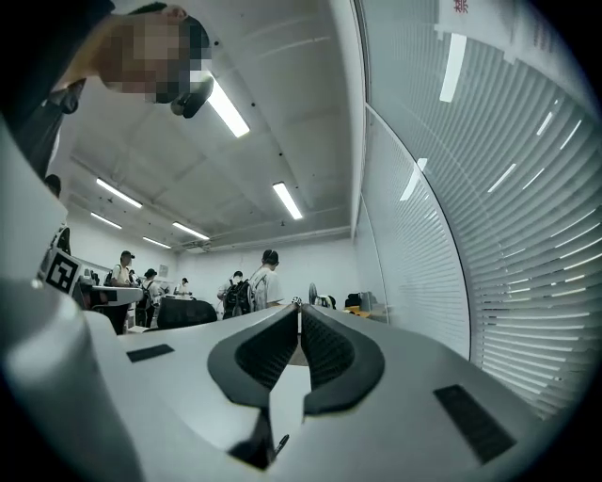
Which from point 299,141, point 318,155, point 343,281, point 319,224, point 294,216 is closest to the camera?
point 299,141

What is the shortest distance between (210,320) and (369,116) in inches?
68.30

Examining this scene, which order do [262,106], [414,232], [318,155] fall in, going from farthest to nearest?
[318,155]
[262,106]
[414,232]

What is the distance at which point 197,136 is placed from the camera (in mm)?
1894

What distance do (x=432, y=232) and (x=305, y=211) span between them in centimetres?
395.1

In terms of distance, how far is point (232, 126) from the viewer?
3.985ft

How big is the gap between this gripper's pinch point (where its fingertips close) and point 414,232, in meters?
0.81

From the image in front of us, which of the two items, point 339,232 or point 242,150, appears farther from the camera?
point 339,232

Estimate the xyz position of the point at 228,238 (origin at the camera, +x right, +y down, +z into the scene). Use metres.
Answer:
(-2.736, 0.075, 4.880)

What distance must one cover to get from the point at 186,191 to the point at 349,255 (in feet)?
15.70

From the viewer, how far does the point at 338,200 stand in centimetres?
379.8

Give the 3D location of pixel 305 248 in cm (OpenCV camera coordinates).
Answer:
(8.7, 34.1, 419.8)

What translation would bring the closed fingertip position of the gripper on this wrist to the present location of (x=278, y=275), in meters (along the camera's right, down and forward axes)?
(-0.690, 1.102, 4.001)

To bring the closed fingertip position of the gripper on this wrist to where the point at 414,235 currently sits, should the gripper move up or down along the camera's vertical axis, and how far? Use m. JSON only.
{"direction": "up", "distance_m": 0.057}

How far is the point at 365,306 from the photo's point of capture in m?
2.60

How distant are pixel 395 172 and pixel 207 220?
5466 millimetres

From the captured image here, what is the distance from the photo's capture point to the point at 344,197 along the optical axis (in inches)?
143.32

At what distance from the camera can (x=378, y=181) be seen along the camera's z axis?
1.05m

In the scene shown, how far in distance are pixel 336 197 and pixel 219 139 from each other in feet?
9.77

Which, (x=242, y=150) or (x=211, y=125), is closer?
(x=211, y=125)

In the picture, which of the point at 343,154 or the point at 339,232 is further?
the point at 339,232

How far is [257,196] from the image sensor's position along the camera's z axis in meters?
3.66

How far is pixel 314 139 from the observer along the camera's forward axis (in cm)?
218.0

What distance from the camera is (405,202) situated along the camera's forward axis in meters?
0.68

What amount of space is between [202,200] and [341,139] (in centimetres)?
388.0

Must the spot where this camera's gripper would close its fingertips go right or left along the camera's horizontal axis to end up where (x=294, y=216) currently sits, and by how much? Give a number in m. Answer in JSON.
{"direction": "left", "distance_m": 0.160}

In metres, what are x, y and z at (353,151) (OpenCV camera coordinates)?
(0.629, -1.058, 1.546)
